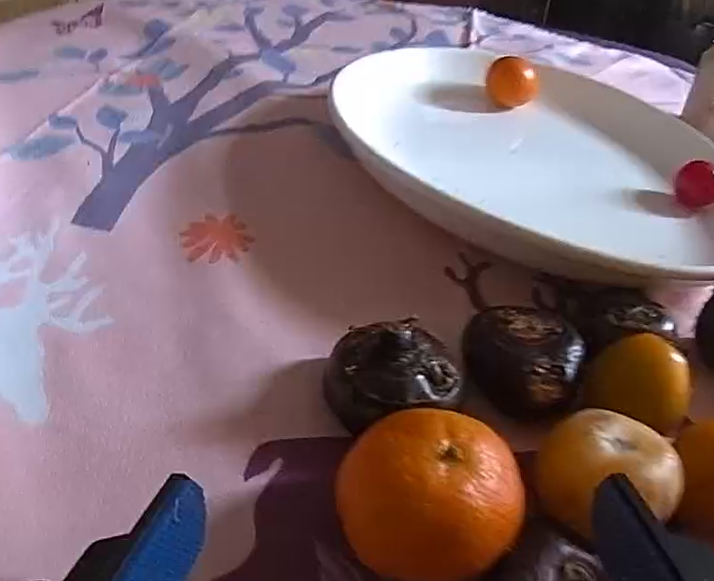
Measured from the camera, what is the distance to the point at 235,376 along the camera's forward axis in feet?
0.61

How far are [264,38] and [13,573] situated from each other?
441 mm

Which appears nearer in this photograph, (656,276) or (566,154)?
(656,276)

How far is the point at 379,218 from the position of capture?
26.1 centimetres

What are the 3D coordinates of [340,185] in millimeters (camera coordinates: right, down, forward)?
(-8, -51, 278)

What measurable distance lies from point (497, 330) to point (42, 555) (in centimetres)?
15.7

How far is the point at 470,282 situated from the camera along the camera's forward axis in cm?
23.3

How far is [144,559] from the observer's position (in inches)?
3.28

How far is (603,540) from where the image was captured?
98 mm

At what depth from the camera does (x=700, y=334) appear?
0.21 meters

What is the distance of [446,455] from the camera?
0.415ft

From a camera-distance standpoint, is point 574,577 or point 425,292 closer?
point 574,577

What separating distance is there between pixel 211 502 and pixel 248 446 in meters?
0.02

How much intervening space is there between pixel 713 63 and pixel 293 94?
34.1 cm

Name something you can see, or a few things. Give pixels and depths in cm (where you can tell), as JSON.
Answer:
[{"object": "plate", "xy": [453, 186]}, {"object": "orange", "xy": [429, 499], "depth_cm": 12.0}]

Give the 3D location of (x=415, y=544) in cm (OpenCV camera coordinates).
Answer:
(1.3, 5.6, 11.9)

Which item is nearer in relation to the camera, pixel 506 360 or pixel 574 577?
pixel 574 577

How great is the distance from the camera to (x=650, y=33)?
1.06 metres
